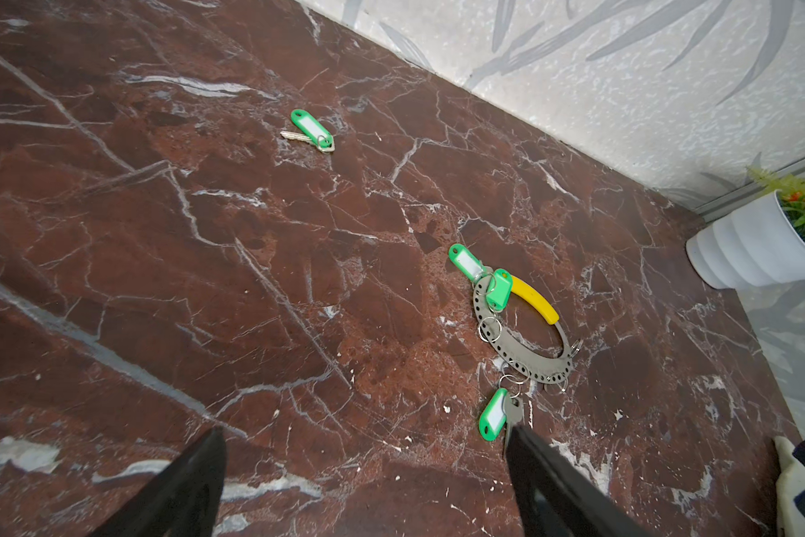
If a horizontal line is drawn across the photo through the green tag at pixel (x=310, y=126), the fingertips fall below it.
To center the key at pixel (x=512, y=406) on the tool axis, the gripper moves 13.5 centimetres right and 13.9 centimetres down.
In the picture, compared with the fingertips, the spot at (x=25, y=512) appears lower.
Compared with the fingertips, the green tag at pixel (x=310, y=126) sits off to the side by 5.4 centimetres left.
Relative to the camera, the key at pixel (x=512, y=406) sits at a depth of 27.8 centimetres.
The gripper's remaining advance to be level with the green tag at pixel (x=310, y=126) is 27.8 centimetres.
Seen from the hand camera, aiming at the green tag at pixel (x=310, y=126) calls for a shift up.
